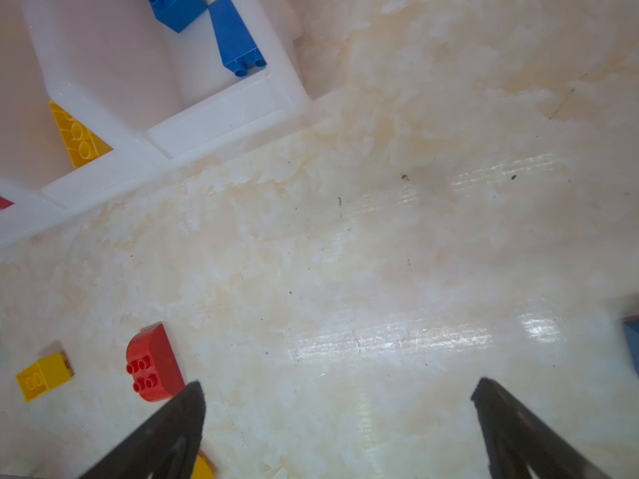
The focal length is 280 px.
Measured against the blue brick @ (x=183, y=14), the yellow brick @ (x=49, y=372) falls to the left in the image.
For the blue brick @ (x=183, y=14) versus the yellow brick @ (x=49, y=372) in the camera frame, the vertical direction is up.
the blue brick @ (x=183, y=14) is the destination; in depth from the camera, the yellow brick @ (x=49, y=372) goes closer
